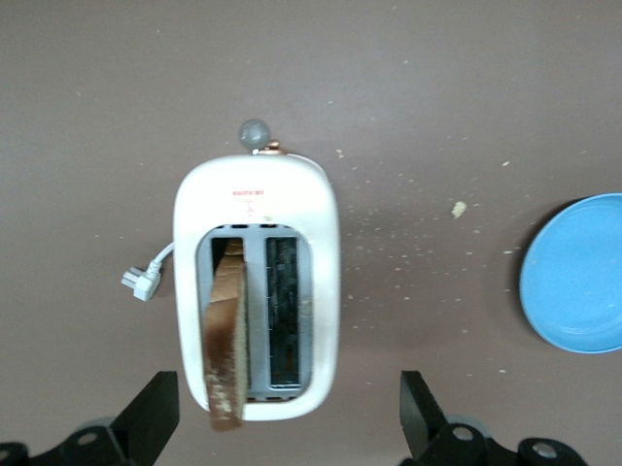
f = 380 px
Input: Which way should I jog the tool to line it up with the blue plate at (570, 274), left or right?
Output: right
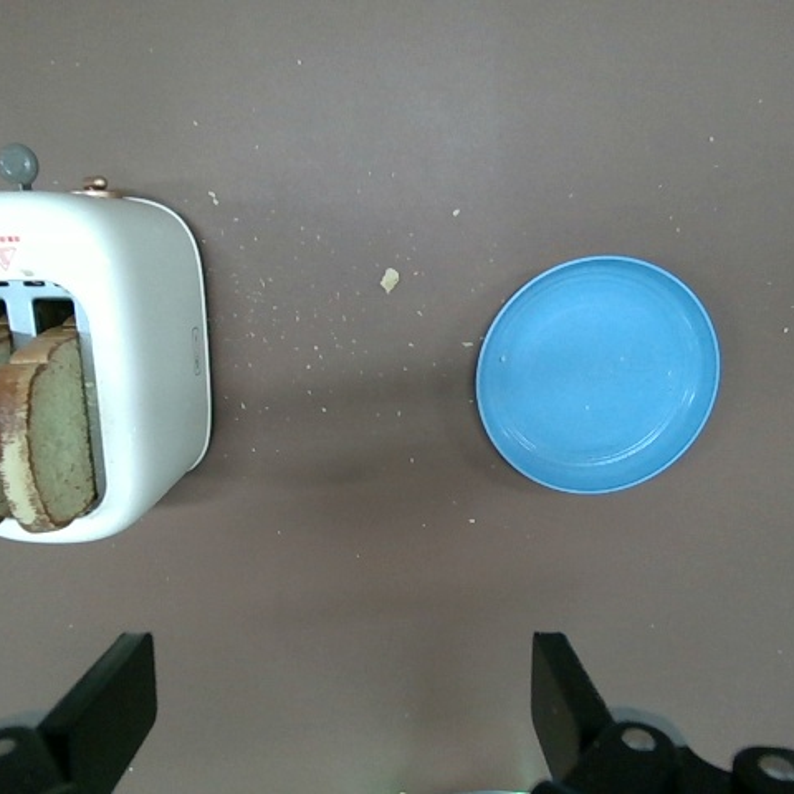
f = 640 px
Input: Which way should I jog the tool to line it up with the blue plate at (599, 359), left or right?
Output: right
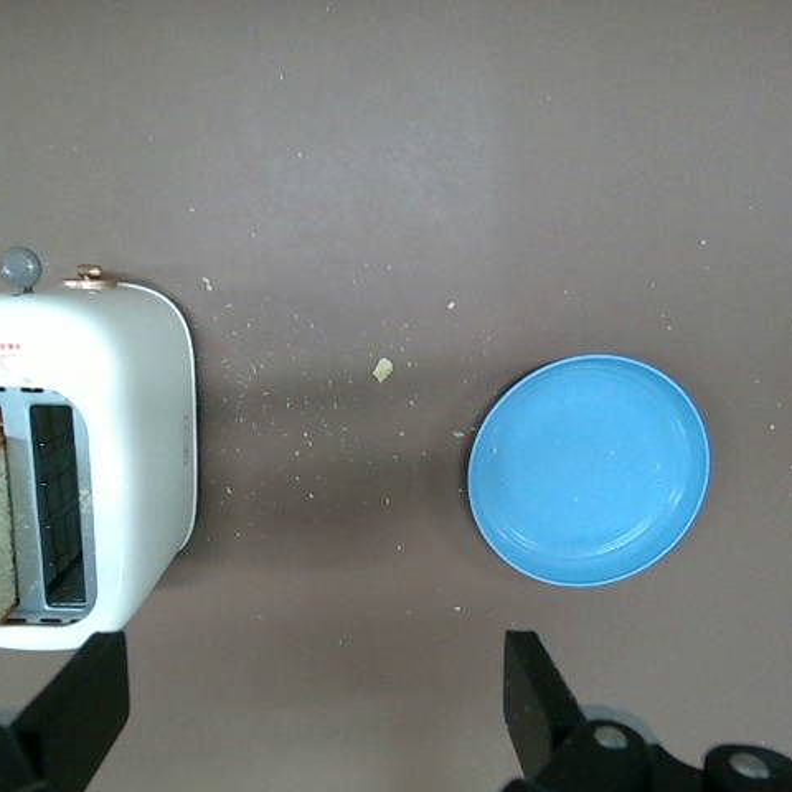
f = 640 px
Input: Which way should I jog the tool to line it up with the toaster at (83, 362), left or right?
Output: left
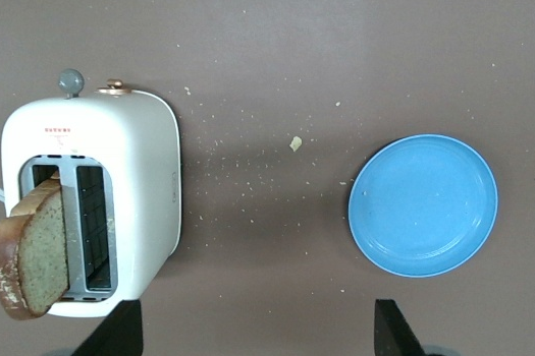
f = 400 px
Input: Which way should I jog the tool to line it up with the toaster at (110, 139), left or right?
Output: left
